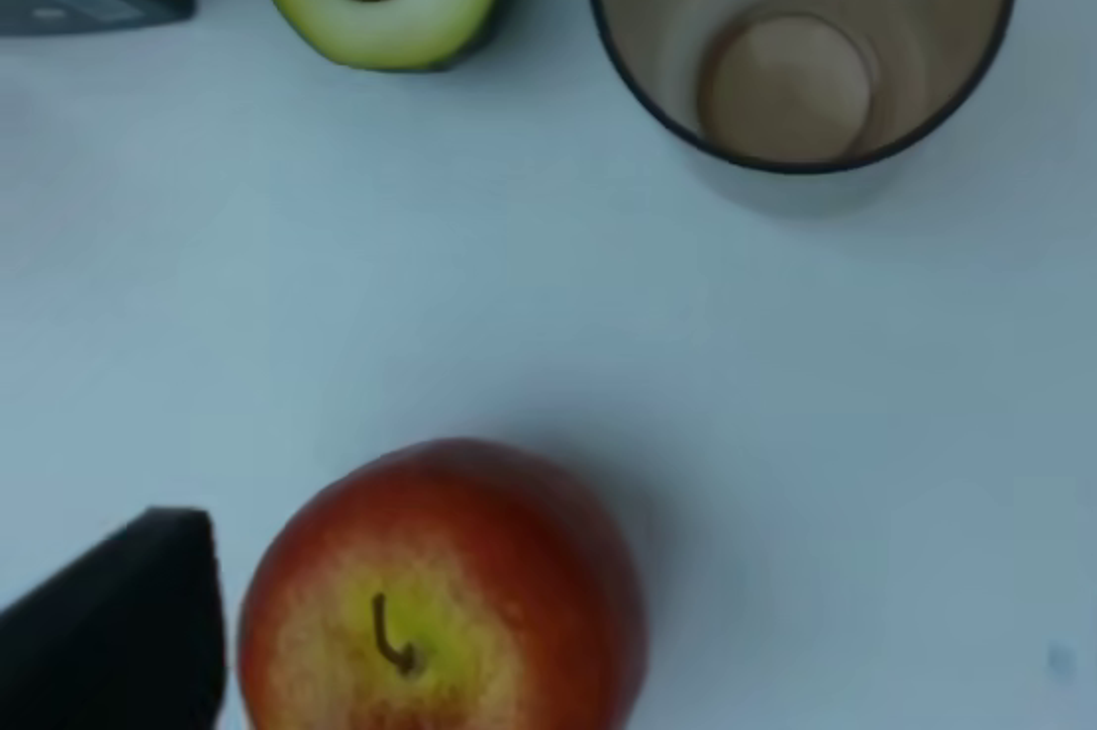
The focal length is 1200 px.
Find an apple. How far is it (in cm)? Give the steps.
Location: (450, 590)
Endpoints: (250, 584), (638, 584)
Apparent span = 638 - 250 = 388 px
Real span: about 7.6 cm
Depth = focal length * real span / apparent span = 1200 * 7.6 / 388 = 23.5 cm
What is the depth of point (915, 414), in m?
0.291
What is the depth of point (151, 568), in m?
0.099
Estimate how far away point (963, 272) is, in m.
0.293
